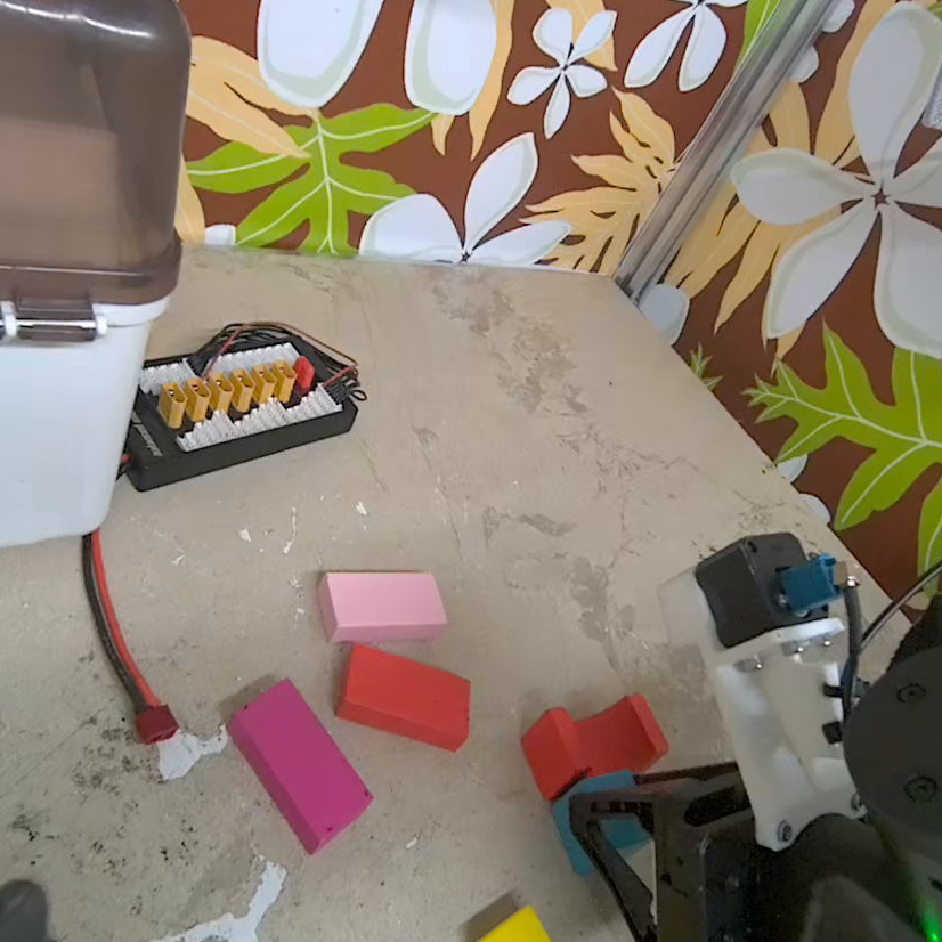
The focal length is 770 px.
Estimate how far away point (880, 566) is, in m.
0.677
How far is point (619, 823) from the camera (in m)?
0.325
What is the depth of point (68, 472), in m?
0.306
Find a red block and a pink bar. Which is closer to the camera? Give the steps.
Red block: at (399, 695), depth ~ 34.7 cm
Pink bar: at (285, 742), depth ~ 31.1 cm
Comparison: 31.1 < 34.7
Closer: pink bar
